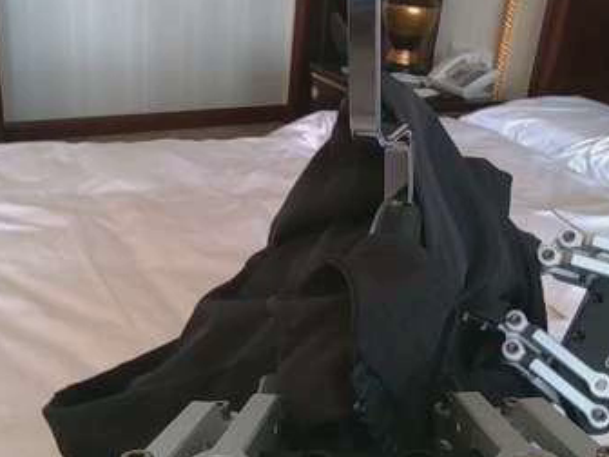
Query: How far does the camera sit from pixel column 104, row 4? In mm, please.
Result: It's 3410 mm away.
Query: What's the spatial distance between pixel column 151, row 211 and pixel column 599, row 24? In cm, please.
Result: I'd say 159.9 cm.
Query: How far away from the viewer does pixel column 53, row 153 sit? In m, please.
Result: Around 1.537 m.
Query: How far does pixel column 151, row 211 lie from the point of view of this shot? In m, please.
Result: About 1.326 m.
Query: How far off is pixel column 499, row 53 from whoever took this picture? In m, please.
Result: I'd say 2.623 m.
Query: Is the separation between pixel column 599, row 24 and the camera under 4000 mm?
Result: yes
